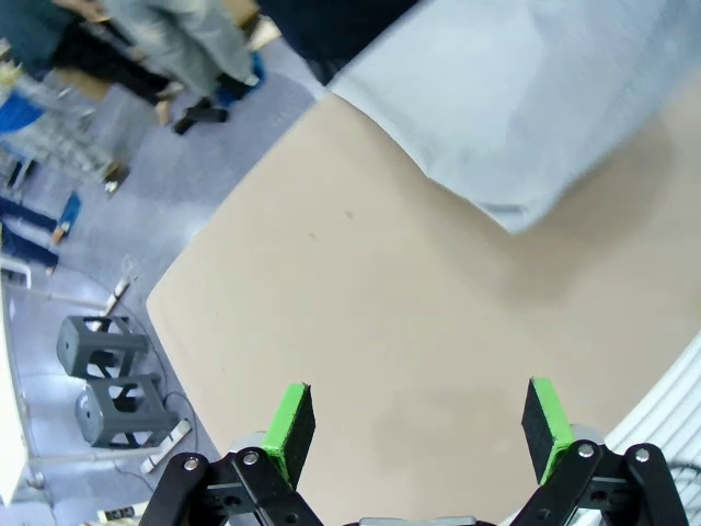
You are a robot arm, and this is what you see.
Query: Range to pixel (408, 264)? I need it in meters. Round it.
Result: 0.45 meters, roughly.
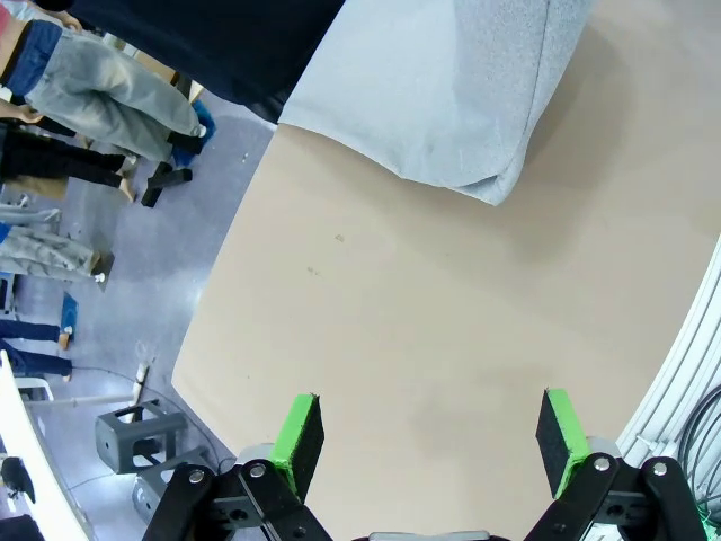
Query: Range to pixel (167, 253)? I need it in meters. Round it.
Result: 2.03 meters, roughly.
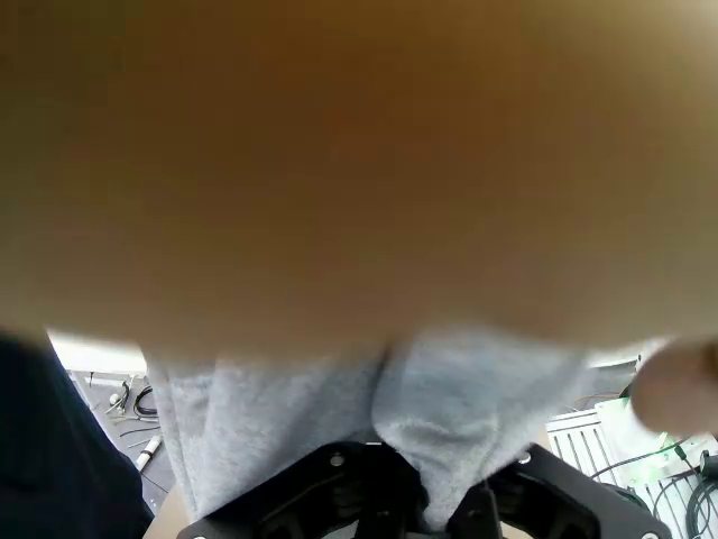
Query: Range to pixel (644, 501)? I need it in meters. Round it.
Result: 0.48 meters, roughly.
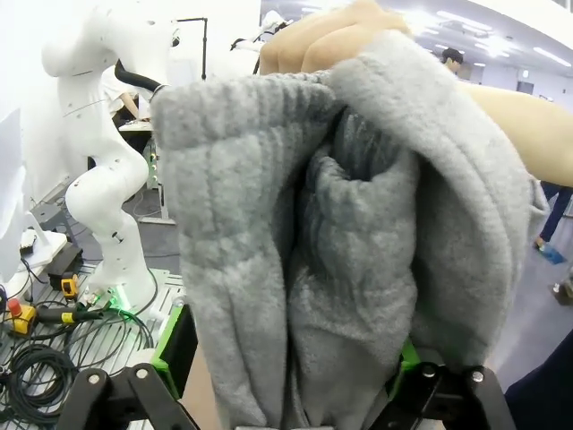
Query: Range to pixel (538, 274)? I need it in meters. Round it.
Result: 2.24 meters, roughly.
